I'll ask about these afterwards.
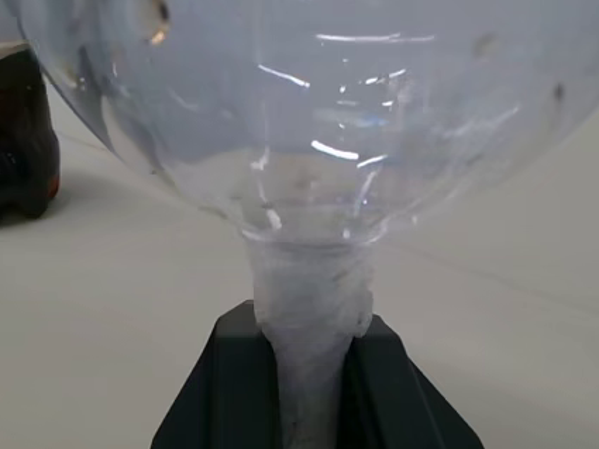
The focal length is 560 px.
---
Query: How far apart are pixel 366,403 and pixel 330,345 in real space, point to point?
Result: 1.0 cm
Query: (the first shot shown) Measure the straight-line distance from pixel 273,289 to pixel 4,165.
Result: 25.3 cm
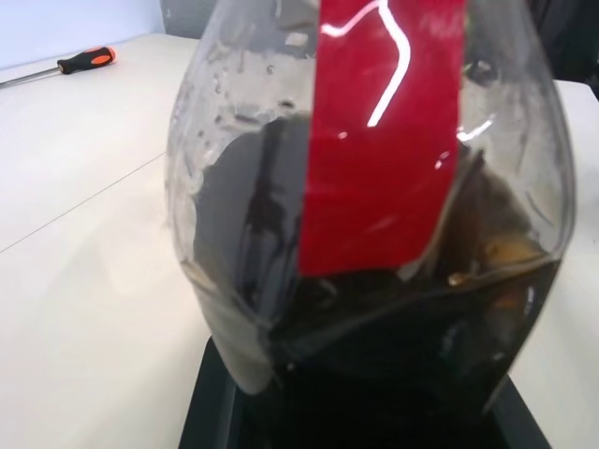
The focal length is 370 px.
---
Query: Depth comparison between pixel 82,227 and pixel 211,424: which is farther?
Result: pixel 82,227
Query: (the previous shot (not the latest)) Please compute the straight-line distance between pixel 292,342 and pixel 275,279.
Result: 0.9 cm
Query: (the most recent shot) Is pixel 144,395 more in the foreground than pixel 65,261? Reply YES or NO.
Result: YES
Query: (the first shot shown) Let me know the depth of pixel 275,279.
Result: 7.2 cm
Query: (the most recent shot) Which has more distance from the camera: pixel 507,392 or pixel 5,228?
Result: pixel 5,228
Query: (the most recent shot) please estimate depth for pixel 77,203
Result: 27.2 cm
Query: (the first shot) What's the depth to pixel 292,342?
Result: 7.3 cm
